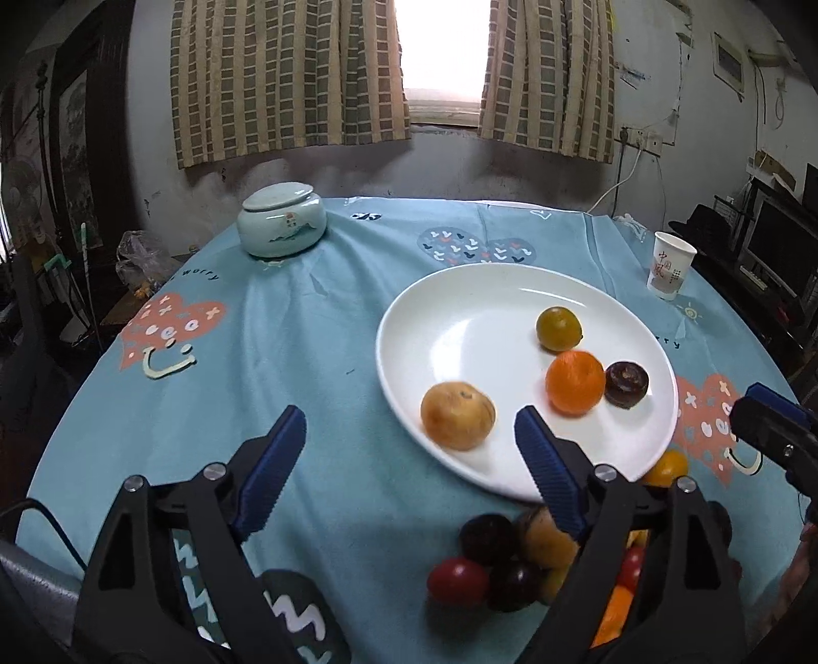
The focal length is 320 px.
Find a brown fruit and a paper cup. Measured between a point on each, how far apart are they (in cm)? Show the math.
Brown fruit: at (458, 416), depth ≈ 17.2 cm
Paper cup: at (674, 254), depth ≈ 30.3 cm
Difference across the image ≈ 36.0 cm
Depth difference = 30.3 - 17.2 = 13.1 cm
Distance = √(difference across the image² + depth difference²) = √(36.0² + 13.1²) = 38.3 cm
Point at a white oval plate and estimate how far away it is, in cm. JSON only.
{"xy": [461, 324], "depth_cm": 29.1}
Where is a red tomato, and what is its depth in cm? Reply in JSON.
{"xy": [458, 582], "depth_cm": 11.1}
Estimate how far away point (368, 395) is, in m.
0.23
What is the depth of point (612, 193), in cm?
92.5
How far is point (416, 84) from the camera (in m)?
0.80
